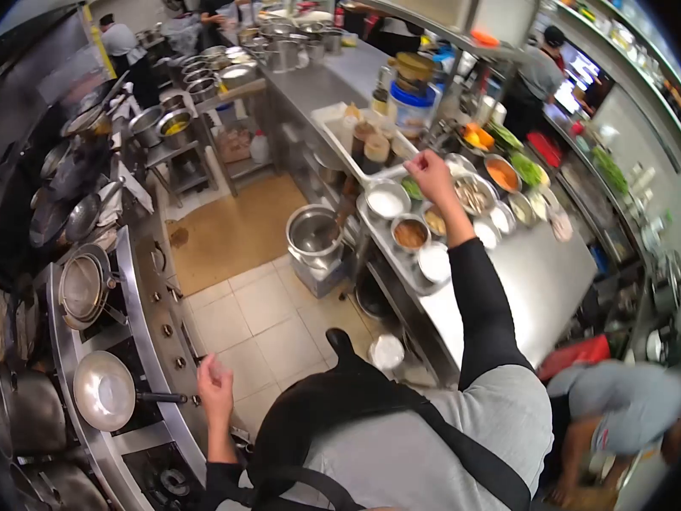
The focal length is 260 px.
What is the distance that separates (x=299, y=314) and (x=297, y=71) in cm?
146.6

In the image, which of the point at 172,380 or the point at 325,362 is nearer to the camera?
the point at 172,380

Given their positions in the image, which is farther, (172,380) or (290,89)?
(290,89)

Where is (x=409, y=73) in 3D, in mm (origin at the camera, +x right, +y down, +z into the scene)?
(221, -557, 647)

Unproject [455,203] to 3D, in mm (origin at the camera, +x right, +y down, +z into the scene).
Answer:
(212, -96, 444)

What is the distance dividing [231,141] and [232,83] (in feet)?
2.059

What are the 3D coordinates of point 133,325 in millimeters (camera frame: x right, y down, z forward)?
(-717, 243, 684)

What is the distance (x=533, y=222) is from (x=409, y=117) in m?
0.572

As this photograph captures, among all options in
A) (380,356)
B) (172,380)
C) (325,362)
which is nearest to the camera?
(172,380)

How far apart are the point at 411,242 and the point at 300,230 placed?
570mm

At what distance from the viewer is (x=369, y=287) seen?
5.041 ft

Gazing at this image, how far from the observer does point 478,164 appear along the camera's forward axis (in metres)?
0.836

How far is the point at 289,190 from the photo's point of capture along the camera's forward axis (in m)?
1.892

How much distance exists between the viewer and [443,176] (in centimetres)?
46.3

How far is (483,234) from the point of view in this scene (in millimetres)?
670

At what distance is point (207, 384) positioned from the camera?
437 millimetres

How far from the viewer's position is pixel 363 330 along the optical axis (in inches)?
58.50

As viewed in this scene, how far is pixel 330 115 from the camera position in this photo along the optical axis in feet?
2.627

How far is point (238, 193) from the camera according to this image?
182.4cm

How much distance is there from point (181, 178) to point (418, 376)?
2.239 metres

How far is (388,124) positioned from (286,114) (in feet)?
2.827

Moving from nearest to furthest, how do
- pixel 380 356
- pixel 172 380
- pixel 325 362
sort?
pixel 172 380
pixel 380 356
pixel 325 362
